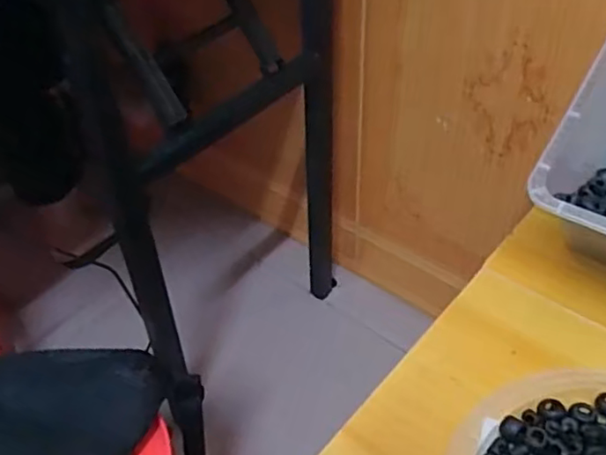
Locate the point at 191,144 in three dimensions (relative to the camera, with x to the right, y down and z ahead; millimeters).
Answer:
(-134, -100, 719)

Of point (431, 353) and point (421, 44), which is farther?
point (421, 44)

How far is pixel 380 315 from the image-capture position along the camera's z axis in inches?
44.74

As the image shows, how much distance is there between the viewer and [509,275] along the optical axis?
530 mm

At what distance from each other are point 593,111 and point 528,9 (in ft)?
0.649

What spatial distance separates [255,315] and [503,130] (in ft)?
1.858

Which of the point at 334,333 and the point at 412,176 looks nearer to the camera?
the point at 412,176

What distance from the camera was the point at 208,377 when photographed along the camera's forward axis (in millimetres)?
1030

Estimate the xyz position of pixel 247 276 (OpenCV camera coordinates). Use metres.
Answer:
(-0.109, 0.096, 1.189)

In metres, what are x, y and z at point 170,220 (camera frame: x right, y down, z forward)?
(-0.288, -0.016, 1.301)

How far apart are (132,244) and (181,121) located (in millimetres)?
155

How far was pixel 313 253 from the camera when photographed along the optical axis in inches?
43.84

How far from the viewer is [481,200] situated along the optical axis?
0.885m

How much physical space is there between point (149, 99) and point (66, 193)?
620 millimetres

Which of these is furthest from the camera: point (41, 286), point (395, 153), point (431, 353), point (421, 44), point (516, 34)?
point (41, 286)

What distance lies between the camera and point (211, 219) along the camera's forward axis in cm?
130.8

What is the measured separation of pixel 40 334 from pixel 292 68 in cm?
74.3

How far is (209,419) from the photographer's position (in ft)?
3.246

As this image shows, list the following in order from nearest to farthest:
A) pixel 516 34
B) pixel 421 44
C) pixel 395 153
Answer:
pixel 516 34, pixel 421 44, pixel 395 153

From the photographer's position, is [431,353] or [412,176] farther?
[412,176]

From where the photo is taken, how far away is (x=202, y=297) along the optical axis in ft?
3.767

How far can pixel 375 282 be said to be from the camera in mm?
1172

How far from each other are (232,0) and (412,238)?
507 mm
